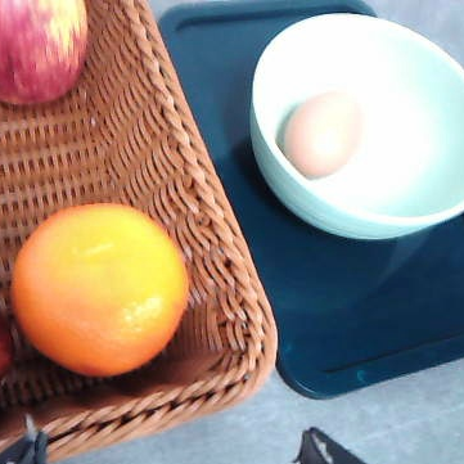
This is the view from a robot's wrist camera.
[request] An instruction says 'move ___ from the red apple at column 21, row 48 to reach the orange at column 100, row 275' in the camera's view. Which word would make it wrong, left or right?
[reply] left
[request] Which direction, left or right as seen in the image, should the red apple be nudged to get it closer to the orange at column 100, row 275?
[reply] right
